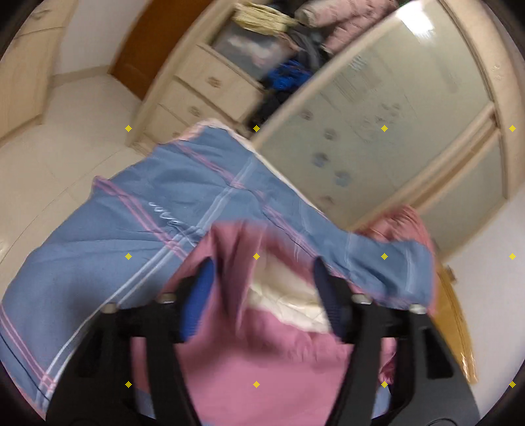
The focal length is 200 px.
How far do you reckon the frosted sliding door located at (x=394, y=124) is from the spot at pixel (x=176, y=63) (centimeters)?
109.3

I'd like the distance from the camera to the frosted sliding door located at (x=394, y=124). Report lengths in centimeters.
76.5

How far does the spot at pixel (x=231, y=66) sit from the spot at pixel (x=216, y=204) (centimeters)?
72.4

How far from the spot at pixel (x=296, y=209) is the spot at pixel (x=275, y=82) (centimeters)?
56.3

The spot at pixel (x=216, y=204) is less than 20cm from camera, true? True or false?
False.

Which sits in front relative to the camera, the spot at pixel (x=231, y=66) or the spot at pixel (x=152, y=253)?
spot at pixel (x=152, y=253)

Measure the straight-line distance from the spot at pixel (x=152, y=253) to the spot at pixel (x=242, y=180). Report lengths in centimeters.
36.7

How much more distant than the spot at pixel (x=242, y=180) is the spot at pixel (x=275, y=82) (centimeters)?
16.5

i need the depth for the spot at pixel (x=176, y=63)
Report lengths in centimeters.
72.1

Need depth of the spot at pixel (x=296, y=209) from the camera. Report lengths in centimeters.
77.4

